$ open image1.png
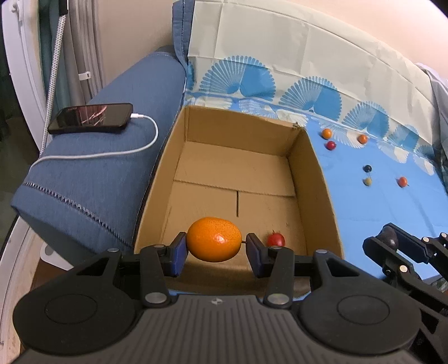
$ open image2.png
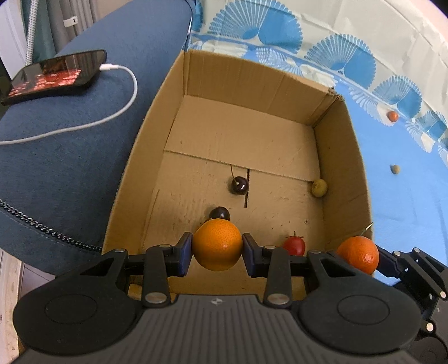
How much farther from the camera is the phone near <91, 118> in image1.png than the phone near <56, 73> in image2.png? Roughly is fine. 13 cm
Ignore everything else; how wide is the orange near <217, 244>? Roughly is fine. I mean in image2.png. Around 3 cm
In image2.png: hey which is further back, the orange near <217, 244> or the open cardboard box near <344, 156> The open cardboard box
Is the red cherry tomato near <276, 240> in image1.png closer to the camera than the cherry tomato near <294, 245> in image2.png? No
